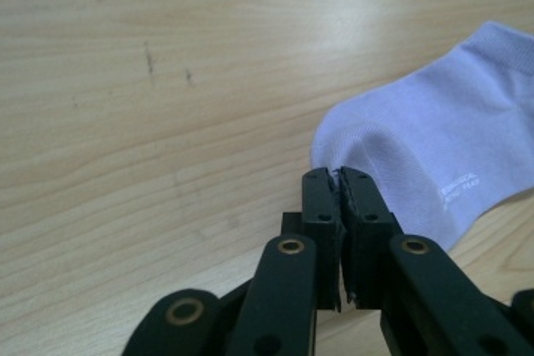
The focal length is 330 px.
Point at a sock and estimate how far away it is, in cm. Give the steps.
Location: (462, 135)
Opposite edges: (437, 61), (521, 188)
Size in the image = sqrt((521 - 437)**2 + (188 - 61)**2) = 152 px
Real size ~ 8.5 cm
Depth = focal length * real size / size in the image = 330 * 8.5 / 152 = 18.5 cm
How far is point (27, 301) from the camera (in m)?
0.128
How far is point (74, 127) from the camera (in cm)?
17.1
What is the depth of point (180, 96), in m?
0.190
